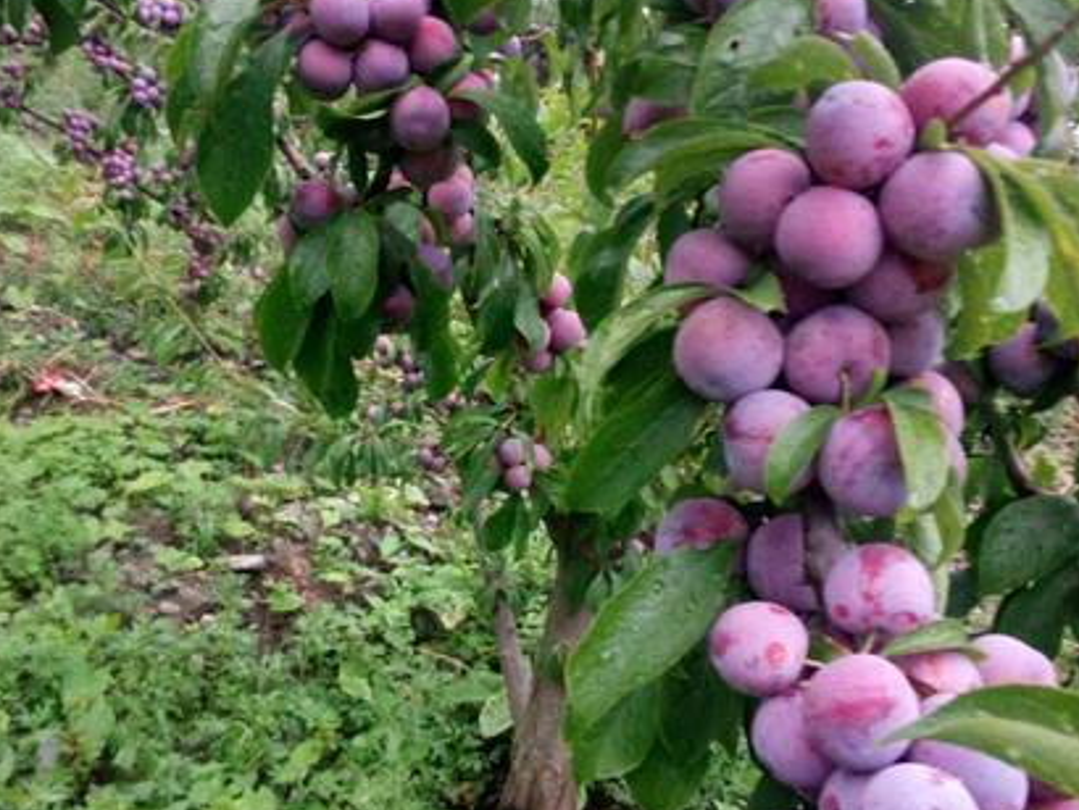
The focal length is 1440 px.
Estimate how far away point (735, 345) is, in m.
0.469
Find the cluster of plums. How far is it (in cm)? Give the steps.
Location: (843, 274)
Opposite edges: (753, 490), (927, 64)
Apparent size = √((927 - 753)² + (490 - 64)²) = 460 px
Physical size ≈ 15.0 cm
Distance from the camera = focal length · physical size / apparent size = 1440 · 15.0 / 460 = 47.0 cm
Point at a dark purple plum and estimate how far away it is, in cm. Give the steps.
Location: (859, 711)
Opposite edges: (851, 769), (867, 653)
Apparent size = √((867 - 851)² + (769 - 653)²) = 117 px
Physical size ≈ 3.3 cm
Distance from the camera = focal length · physical size / apparent size = 1440 · 3.3 / 117 = 40.6 cm
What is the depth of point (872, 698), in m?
0.403
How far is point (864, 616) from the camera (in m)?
0.431
